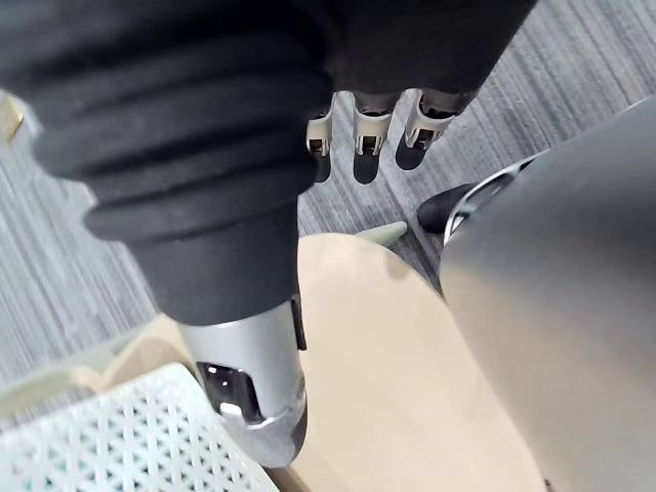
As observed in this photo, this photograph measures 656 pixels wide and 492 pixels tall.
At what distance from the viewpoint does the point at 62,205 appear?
3.181ft

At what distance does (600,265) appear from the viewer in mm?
95

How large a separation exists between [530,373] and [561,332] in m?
0.028

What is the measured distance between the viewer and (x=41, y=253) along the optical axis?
1.034 m

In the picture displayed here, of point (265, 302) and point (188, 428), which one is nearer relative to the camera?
point (265, 302)

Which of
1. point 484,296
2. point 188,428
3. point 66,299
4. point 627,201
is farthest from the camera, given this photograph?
point 66,299

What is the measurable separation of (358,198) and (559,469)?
0.539m

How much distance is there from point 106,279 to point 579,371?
111.0 cm

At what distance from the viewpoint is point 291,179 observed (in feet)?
0.179

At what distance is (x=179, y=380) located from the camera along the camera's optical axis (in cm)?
24.0

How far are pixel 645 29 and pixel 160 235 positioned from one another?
0.732m

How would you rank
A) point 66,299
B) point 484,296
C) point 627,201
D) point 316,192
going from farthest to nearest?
point 66,299 > point 316,192 > point 484,296 > point 627,201

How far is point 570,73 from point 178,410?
0.689 meters

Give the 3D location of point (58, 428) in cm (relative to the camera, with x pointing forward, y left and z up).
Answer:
(17.6, 15.2, -9.9)

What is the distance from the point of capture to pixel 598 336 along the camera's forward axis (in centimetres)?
9.7

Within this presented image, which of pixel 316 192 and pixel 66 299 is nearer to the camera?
pixel 316 192

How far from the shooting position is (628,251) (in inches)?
3.47

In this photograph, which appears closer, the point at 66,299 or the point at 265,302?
the point at 265,302

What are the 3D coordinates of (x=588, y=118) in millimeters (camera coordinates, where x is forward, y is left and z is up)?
(480, -419, 219)

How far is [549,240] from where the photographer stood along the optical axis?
0.113 meters

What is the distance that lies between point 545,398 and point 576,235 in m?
0.068

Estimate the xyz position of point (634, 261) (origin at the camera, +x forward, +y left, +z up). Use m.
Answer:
(0.086, -0.089, -0.001)

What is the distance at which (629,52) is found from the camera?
0.453 metres
